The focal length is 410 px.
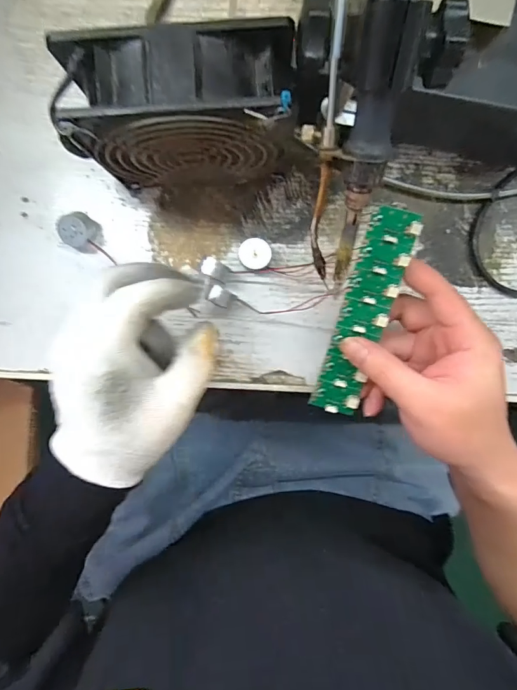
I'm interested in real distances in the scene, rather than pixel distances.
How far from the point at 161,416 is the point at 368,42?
201 millimetres

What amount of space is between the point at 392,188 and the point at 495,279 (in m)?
0.105

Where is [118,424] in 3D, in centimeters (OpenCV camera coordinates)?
(-7.6, 4.3, 22.2)

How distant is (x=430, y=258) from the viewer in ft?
1.044

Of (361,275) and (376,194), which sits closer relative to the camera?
(361,275)

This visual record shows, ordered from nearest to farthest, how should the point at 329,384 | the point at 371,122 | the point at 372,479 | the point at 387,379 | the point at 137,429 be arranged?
1. the point at 371,122
2. the point at 137,429
3. the point at 387,379
4. the point at 329,384
5. the point at 372,479

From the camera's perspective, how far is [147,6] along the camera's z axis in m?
0.300

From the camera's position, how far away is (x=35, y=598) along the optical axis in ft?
1.015

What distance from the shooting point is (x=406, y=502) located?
0.461 metres

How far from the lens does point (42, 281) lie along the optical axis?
31.6 cm

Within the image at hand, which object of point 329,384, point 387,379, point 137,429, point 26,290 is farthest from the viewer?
point 26,290

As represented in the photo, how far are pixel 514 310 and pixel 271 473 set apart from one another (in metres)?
0.259

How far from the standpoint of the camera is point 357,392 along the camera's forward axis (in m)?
0.283

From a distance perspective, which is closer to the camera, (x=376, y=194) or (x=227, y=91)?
(x=227, y=91)

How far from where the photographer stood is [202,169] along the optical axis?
11.46 inches

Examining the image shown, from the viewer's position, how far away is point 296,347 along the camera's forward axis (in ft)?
1.147

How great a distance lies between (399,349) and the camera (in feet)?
0.946

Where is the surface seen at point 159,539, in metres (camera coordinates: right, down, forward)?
(-0.096, 0.188, 0.398)

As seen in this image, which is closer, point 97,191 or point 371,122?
point 371,122

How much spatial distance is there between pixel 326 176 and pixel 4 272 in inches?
10.09

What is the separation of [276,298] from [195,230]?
82mm

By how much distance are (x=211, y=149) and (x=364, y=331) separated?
14.7cm

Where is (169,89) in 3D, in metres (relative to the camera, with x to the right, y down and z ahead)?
(-0.042, -0.122, 0.194)
